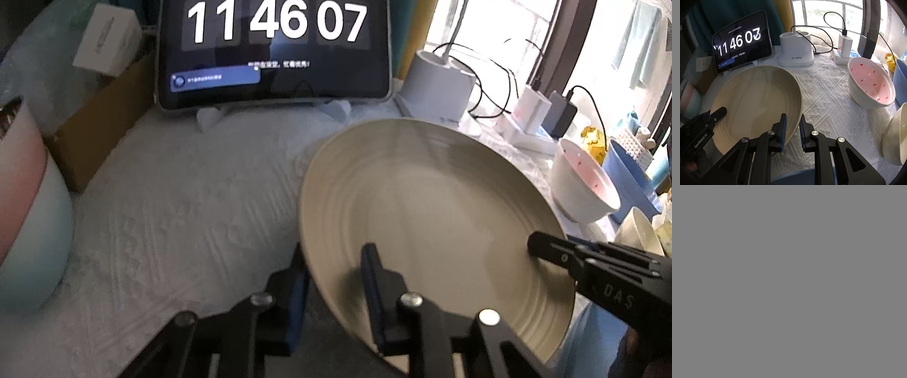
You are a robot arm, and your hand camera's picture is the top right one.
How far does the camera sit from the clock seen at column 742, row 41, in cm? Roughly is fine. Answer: 22 cm
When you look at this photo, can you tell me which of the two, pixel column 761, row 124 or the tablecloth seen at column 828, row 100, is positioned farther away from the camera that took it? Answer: The tablecloth seen at column 828, row 100
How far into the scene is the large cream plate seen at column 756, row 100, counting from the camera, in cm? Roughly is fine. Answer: 16 cm
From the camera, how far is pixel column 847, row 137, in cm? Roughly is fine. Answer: 11 cm
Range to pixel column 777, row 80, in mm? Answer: 167 mm
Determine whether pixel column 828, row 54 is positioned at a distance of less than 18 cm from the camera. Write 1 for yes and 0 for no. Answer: 0
